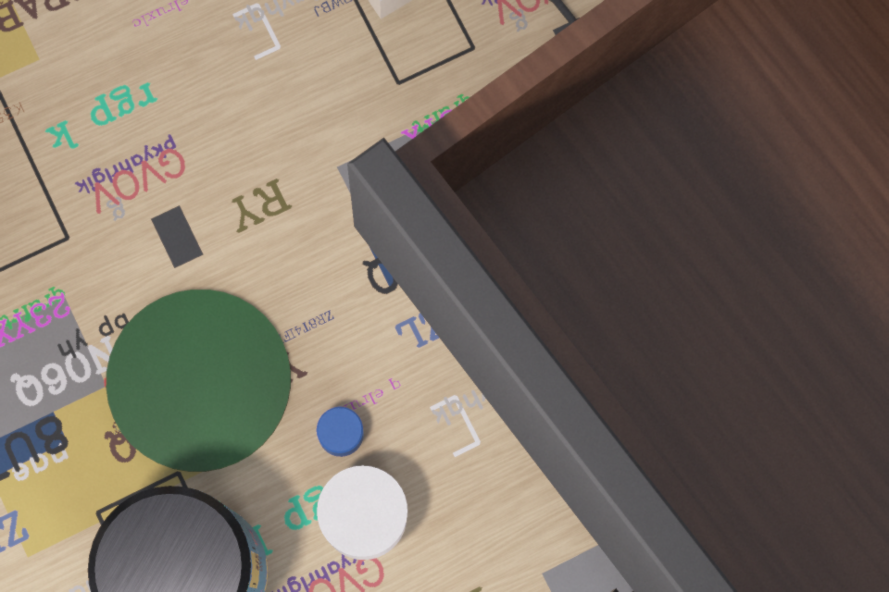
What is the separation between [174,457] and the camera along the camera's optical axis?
87.2cm

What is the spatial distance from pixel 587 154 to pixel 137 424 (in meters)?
0.430

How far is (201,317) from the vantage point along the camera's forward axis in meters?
0.887

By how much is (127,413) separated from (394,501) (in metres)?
0.154

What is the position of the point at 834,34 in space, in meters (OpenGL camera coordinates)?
(0.122, 0.082, -0.523)

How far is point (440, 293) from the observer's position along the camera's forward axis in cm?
44.3

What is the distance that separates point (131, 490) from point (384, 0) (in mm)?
293

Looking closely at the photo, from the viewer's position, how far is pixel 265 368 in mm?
883

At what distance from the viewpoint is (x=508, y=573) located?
870 mm

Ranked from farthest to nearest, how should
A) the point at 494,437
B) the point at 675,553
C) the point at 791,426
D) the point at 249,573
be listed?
the point at 494,437
the point at 249,573
the point at 791,426
the point at 675,553

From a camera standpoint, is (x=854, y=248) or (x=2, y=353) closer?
(x=854, y=248)

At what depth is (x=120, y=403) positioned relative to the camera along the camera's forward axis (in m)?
0.877

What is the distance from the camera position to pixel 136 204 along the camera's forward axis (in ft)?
2.958

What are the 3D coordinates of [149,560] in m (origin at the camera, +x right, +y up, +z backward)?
(-0.134, -0.120, -0.758)

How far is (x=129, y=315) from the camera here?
89.0 centimetres

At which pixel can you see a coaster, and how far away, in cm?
(198, 380), 88.0 cm

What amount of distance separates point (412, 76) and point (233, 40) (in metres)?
0.100

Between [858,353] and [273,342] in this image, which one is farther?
[273,342]
